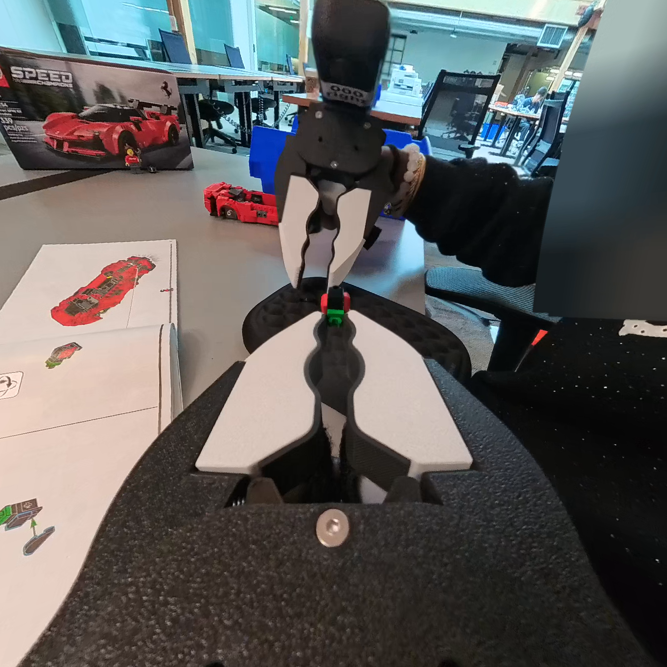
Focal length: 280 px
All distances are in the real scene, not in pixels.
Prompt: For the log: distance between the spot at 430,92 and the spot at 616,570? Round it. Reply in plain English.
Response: The distance separating the spot at 430,92 and the spot at 616,570 is roughly 118 inches.

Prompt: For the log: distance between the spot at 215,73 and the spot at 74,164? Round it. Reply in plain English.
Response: The distance separating the spot at 215,73 and the spot at 74,164 is roughly 116 inches.

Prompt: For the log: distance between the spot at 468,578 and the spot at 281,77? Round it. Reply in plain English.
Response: The distance separating the spot at 468,578 and the spot at 281,77 is roughly 197 inches.

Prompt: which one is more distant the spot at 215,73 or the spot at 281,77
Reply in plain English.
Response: Of the two, the spot at 215,73 and the spot at 281,77, the farther is the spot at 281,77.

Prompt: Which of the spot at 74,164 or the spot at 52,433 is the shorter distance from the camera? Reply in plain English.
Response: Of the spot at 52,433 and the spot at 74,164, the one nearer the lens is the spot at 52,433.

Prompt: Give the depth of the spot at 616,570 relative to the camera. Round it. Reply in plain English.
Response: The image puts the spot at 616,570 at a depth of 5 inches.

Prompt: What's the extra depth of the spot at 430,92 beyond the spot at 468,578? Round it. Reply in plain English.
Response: Taking the spot at 468,578 as the reference, the spot at 430,92 is farther away by 86 inches.

